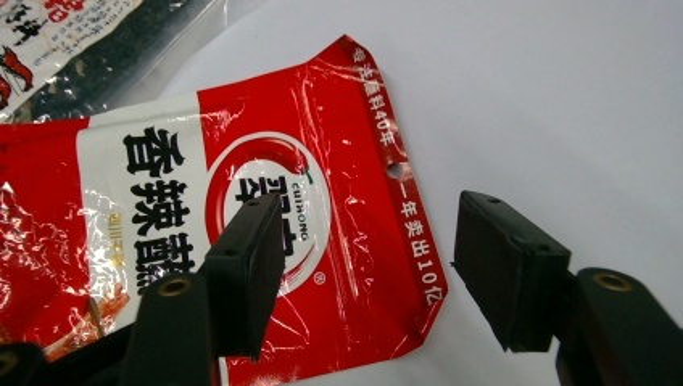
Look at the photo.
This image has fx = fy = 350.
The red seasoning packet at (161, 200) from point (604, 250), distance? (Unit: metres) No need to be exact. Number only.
0.21
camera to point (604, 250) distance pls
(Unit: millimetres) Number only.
151
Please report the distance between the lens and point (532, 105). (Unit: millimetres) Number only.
179
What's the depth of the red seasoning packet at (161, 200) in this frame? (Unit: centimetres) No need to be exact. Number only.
18
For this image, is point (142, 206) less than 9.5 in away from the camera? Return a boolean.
True
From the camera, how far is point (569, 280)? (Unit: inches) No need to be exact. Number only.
3
